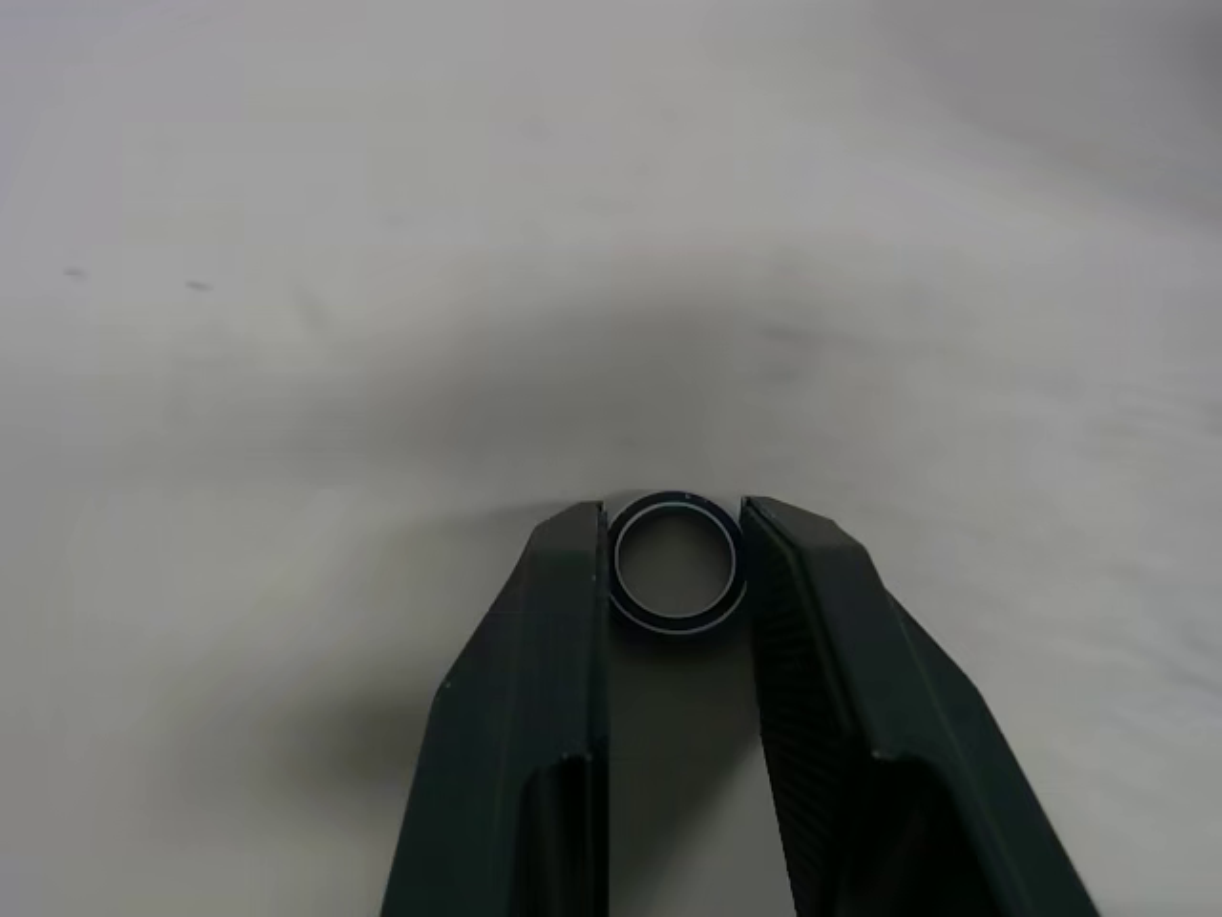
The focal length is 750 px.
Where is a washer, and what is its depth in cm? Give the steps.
Location: (669, 501)
Opposite edges: (677, 491), (677, 637)
Size in pixels = 637 - 491 = 146 px
Real size ≈ 2.0 cm
Depth = focal length * real size / size in pixels = 750 * 2.0 / 146 = 10.3 cm
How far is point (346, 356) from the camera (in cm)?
11.7
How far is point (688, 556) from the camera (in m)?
0.101
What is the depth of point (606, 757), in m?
0.062
